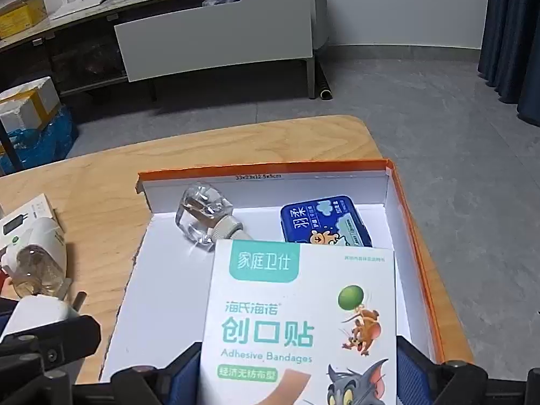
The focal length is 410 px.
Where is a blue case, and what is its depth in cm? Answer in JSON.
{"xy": [327, 221], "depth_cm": 30.8}
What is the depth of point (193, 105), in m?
1.378
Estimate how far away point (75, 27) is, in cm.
107.3
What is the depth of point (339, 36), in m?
1.519
